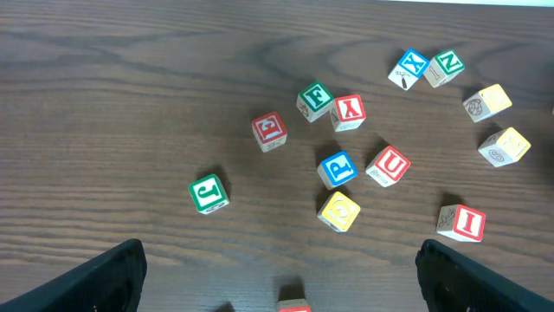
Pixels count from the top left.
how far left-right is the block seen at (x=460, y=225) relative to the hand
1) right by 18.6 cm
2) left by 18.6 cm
1)

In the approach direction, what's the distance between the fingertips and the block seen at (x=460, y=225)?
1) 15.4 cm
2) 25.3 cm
1)

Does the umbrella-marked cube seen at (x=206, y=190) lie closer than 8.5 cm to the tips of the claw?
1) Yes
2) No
2)

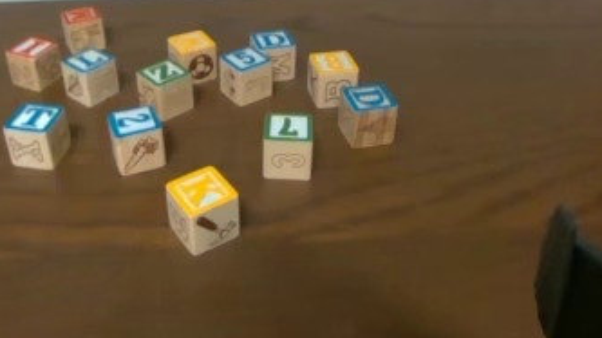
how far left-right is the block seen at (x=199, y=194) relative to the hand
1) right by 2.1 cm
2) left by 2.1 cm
2)

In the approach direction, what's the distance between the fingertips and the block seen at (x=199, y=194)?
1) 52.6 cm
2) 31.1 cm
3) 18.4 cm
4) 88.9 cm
3)

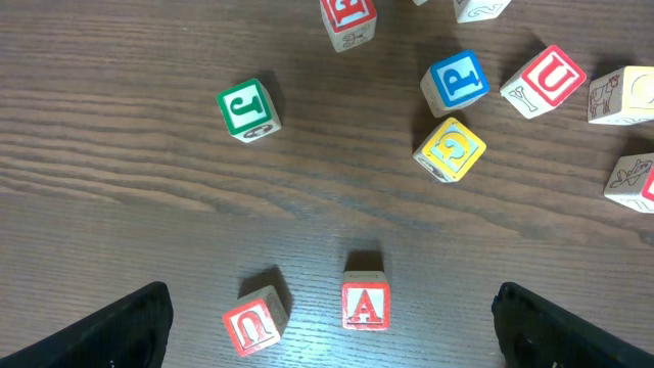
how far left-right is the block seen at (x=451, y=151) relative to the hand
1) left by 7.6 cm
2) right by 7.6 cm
2)

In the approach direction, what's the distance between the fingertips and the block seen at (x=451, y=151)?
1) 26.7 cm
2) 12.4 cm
2)

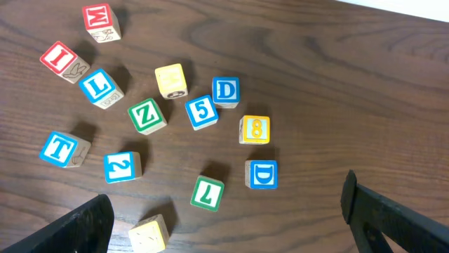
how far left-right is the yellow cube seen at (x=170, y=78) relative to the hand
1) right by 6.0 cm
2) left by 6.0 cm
2)

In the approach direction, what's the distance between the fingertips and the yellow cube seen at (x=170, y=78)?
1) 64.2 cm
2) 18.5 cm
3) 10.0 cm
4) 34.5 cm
2)

